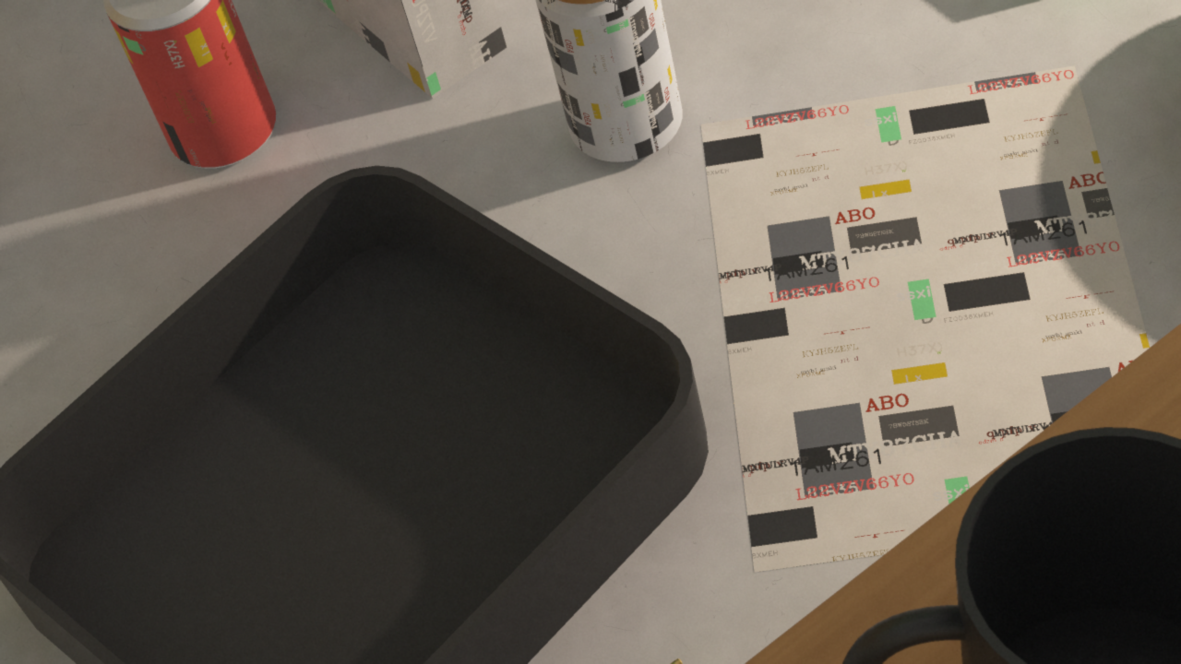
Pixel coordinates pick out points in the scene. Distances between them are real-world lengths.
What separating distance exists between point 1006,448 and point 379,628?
12.57 inches

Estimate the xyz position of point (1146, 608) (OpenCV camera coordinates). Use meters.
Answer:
(0.176, 0.088, 0.710)

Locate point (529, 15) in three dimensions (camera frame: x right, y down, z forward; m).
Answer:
(-0.037, -0.190, 1.341)

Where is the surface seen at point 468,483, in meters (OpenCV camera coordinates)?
(-0.062, 0.077, 1.137)

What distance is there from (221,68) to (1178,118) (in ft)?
1.73

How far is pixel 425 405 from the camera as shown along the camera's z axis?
1.17 m

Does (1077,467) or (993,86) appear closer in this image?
(1077,467)

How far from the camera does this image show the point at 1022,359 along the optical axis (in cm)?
113.0

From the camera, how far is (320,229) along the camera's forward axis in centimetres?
121.1

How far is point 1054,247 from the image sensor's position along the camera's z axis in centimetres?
116.9

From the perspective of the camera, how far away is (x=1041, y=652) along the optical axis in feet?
2.33

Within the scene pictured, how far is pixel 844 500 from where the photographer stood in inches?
43.17

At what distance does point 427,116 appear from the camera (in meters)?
1.30

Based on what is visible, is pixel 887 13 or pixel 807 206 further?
pixel 887 13

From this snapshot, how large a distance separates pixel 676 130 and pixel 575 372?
0.17 meters

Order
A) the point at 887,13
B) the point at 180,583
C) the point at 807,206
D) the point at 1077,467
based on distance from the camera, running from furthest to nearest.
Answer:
the point at 887,13 > the point at 807,206 > the point at 180,583 > the point at 1077,467

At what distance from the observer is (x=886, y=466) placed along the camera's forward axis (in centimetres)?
110.4

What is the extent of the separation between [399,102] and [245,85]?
0.09 m

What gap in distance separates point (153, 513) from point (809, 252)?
371 mm

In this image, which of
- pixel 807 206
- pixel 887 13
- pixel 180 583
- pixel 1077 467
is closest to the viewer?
pixel 1077 467

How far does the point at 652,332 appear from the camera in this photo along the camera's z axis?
1.10m

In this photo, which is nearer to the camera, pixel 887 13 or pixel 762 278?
pixel 762 278

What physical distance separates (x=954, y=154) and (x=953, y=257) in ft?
0.24
